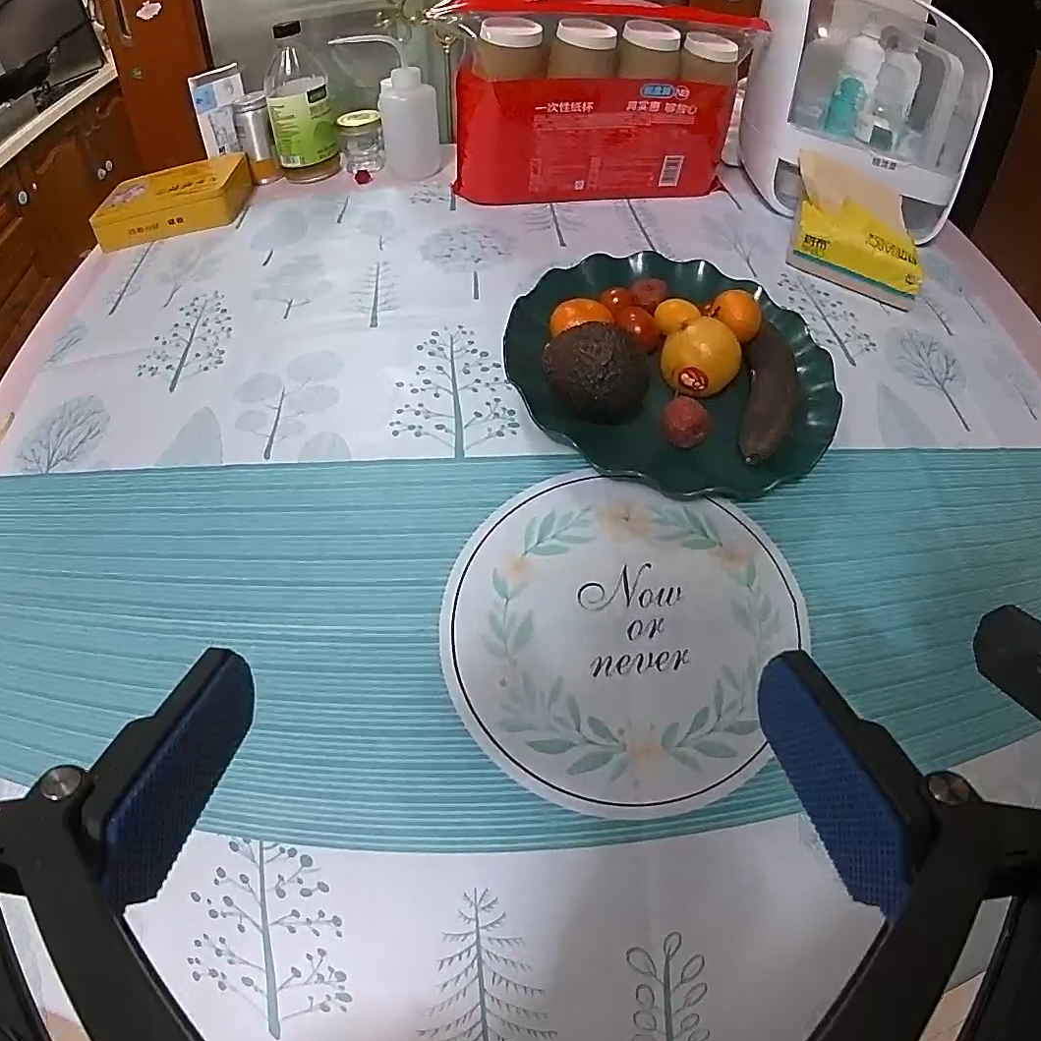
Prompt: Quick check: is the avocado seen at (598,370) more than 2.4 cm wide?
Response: Yes

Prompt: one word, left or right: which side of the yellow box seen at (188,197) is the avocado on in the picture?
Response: right

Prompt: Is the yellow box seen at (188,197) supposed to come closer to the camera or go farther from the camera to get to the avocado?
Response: closer

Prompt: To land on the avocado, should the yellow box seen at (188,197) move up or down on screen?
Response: down

